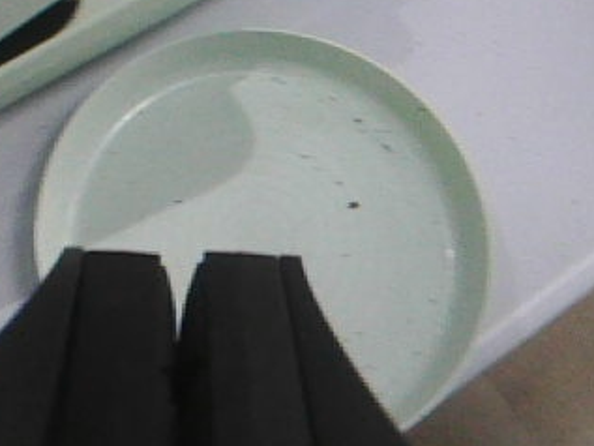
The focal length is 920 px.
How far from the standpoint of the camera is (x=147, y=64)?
39.8cm

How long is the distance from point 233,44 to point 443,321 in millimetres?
148

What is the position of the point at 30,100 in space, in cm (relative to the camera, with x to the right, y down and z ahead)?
(-12.1, -5.5, 40.7)

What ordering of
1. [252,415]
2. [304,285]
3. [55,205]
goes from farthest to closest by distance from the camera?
[55,205], [304,285], [252,415]

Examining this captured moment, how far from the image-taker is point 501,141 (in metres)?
0.427

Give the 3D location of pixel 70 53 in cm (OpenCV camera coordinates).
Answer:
(-9.4, -7.0, 36.9)

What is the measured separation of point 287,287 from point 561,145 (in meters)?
0.345

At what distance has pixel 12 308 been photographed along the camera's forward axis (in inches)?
14.84

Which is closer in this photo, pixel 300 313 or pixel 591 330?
pixel 300 313

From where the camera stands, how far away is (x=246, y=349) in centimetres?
9.4

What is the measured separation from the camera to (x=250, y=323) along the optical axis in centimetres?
9.9

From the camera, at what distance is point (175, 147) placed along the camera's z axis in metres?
0.403

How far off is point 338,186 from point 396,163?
2.8 cm

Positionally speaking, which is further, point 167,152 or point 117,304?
point 167,152

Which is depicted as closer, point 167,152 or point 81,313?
point 81,313

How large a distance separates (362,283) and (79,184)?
127mm

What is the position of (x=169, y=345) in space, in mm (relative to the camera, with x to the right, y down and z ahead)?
(-13, 13, 97)

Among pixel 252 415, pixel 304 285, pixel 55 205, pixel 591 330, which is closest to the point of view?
pixel 252 415

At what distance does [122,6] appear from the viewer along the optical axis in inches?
14.34

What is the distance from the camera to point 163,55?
1.315 feet

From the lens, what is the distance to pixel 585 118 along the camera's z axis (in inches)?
17.15

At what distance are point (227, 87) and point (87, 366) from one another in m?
0.334
